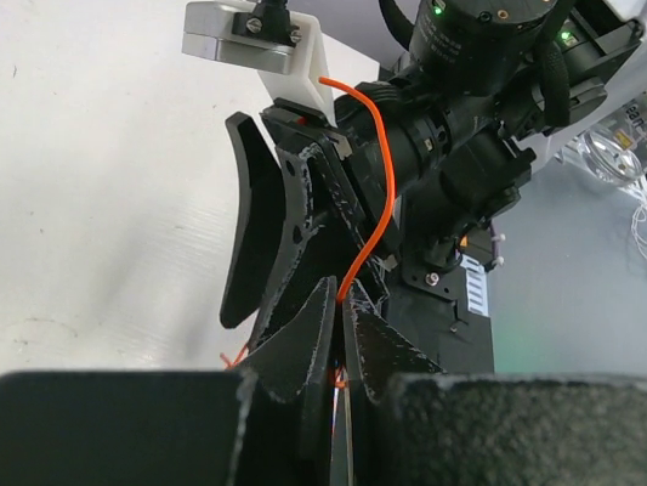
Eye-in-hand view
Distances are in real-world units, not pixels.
Input: Please give distance of pixel column 398, row 289 from pixel column 477, row 365.
Output: 11.0 centimetres
Input: Depth estimate for pixel column 534, row 101, please.
Output: 26.4 centimetres
Input: Need depth of pixel column 549, row 107 from the camera.
Output: 25.8 centimetres
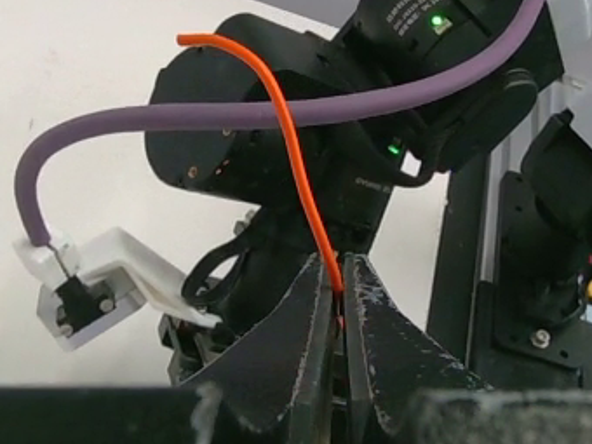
Input: Please give distance of pixel column 267, row 383 from pixel column 70, row 96.
Output: 56.0 centimetres
Input: Depth estimate for pixel column 371, row 168, please.
Output: 28.3 centimetres
Input: Need depth of pixel column 267, row 383 from the camera.
Output: 8.1 centimetres
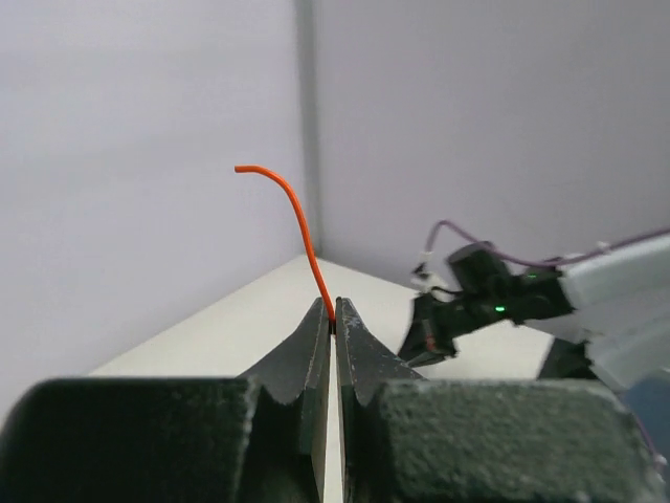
Input: Please give distance of pixel column 154, row 384 from pixel column 227, row 275.
Output: 102.0 centimetres
Input: Depth estimate for pixel column 362, row 215, please.
Output: 112.6 centimetres
Input: Need depth of pixel column 436, row 55 from the camera.
Output: 85.2 centimetres
